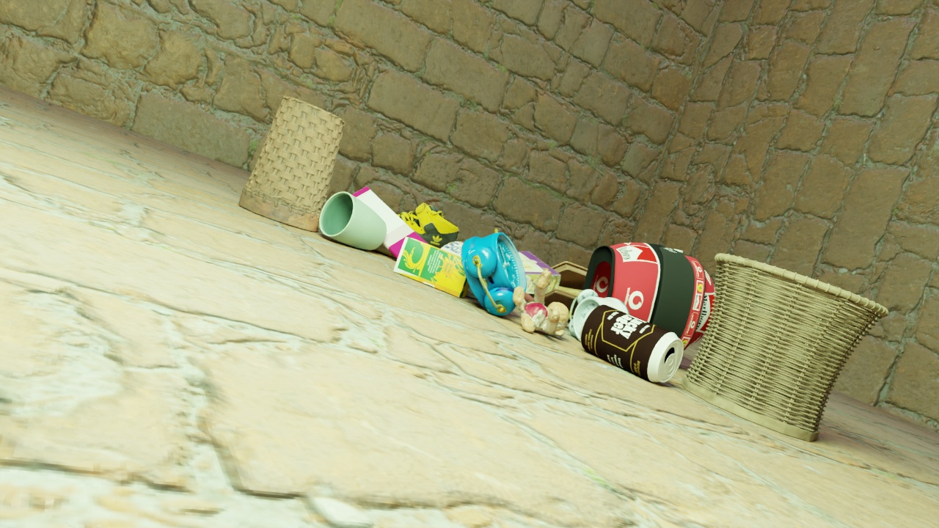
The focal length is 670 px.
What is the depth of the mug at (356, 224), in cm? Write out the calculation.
Endpoints: (322, 208), (385, 236)
True size ~ 12.6 cm
Apparent size = sqrt((385 - 322)**2 + (236 - 208)**2) = 69 px
Distance from the camera = focal length * true size / apparent size = 670 * 12.6 / 69 = 122.3 cm
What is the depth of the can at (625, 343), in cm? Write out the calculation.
Endpoints: (583, 323), (680, 364)
True size ~ 14.3 cm
Apparent size = sqrt((680 - 583)**2 + (364 - 323)**2) = 105 px
Distance from the camera = focal length * true size / apparent size = 670 * 14.3 / 105 = 91.2 cm
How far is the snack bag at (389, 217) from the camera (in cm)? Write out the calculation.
Endpoints: (365, 186), (423, 242)
True size ~ 15.4 cm
Apparent size = sqrt((423 - 365)**2 + (242 - 186)**2) = 81 px
Distance from the camera = focal length * true size / apparent size = 670 * 15.4 / 81 = 127.4 cm
